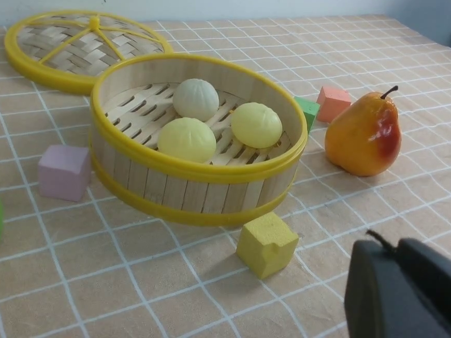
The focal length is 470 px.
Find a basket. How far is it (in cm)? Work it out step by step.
Pixel: (221, 192)
Edges: (92, 123), (299, 157)
Size in pixels = √((299 − 92)² + (157 − 123)²) = 210 px
True size ≈ 19.2 cm
Distance from the camera = focal length × true size / size in pixels = 470 × 19.2 / 210 = 43.0 cm
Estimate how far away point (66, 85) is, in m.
0.555
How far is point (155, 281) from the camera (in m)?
0.365
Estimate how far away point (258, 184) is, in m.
0.415
